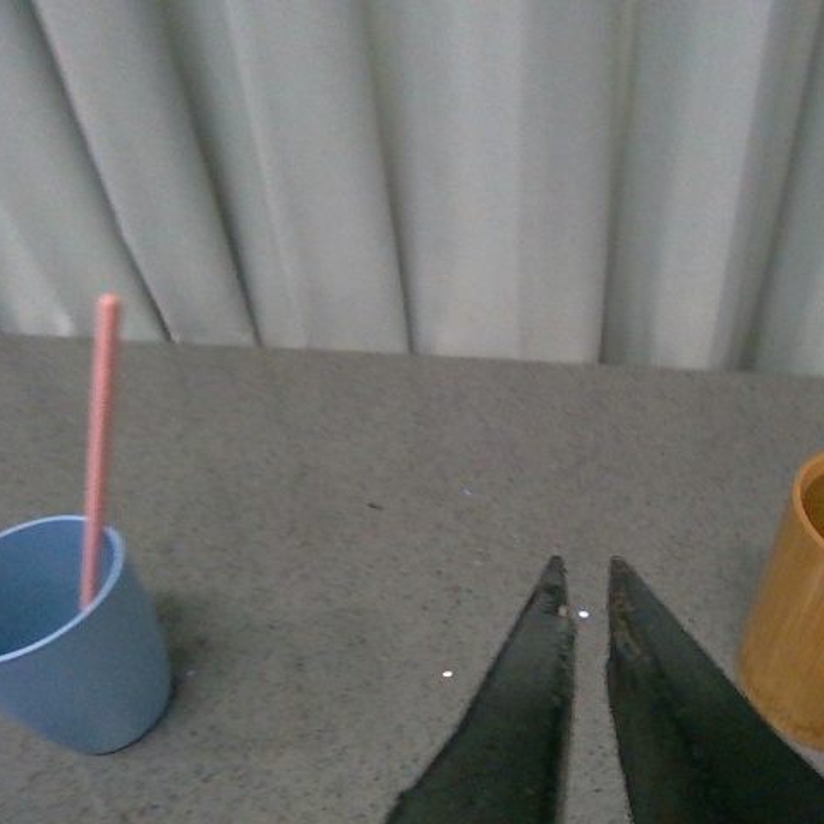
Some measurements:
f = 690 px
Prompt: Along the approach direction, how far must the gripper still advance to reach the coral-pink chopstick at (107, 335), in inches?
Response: 7.3 in

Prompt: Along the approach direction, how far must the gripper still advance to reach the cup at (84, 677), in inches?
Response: 4.8 in

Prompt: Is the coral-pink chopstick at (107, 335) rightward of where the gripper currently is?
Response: no

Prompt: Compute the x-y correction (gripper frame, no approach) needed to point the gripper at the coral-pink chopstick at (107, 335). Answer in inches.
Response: 7.0 in left; 1.6 in down

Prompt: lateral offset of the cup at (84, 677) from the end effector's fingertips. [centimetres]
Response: 19.5 cm left

